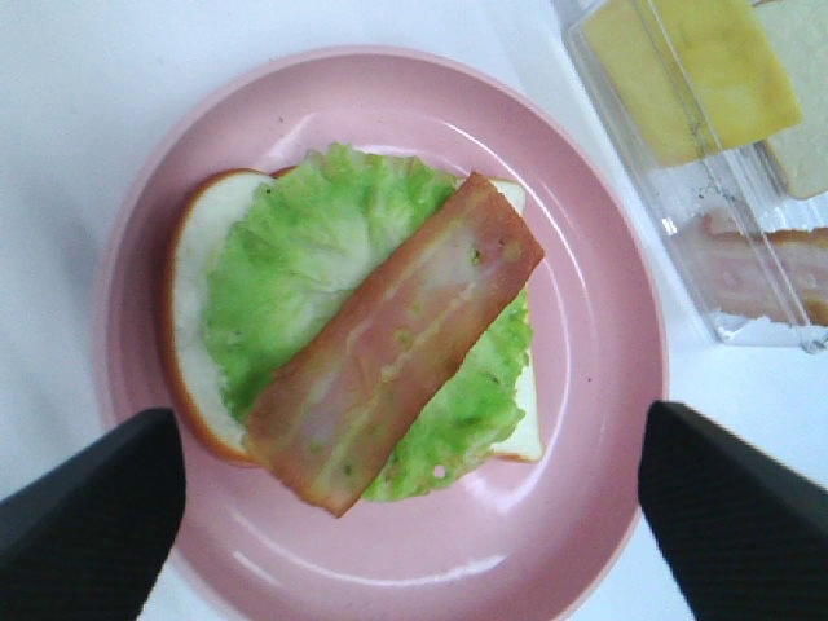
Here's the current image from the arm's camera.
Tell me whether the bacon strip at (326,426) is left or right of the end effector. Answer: left
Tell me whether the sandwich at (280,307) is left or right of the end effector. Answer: left
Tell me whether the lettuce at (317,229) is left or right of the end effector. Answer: left
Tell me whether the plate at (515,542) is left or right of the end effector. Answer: right
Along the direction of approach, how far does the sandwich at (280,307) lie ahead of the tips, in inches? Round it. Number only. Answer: 3
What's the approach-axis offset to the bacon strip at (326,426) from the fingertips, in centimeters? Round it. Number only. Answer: 7
